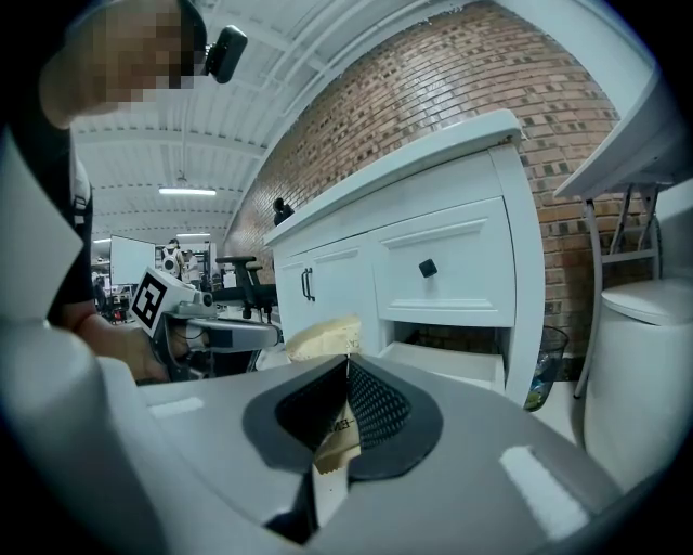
When you look at this photo, can you tell me which of the two, the tan paper packet seen at column 322, row 339 or the point at column 312, row 210, is positioned farther away from the camera that took it? the point at column 312, row 210
Depth of the point at column 302, row 233 from the viewer? 24.1 inches
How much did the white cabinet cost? Can't tell from the photo.
Estimate the true distance between the point at column 302, row 233 and the tan paper packet seen at column 322, row 339. 22.1 inches
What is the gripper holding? It is holding a crumpled tan packet or wrapper.
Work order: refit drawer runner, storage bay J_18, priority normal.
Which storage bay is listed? J_18
Quick one: depth of the point at column 352, row 339? 4.8 inches
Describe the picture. A gripper holds a tan wrapper in front of a white cabinet with an open lower drawer, with a brick wall behind it and a person holding another device at the left.
